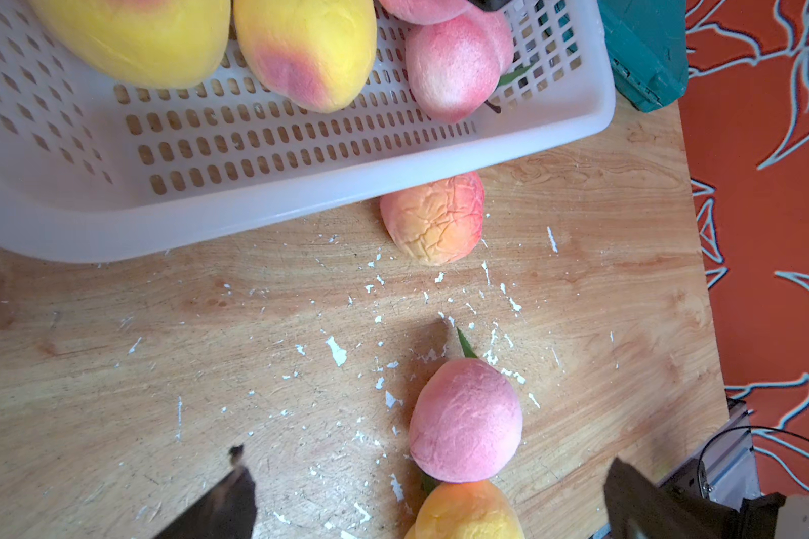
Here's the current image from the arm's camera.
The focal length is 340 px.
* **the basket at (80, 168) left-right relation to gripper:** left
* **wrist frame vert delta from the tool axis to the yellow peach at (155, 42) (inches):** 4.4 up
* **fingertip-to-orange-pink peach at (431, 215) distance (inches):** 6.1
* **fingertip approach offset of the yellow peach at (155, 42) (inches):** 4.5
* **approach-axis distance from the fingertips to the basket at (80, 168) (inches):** 3.3
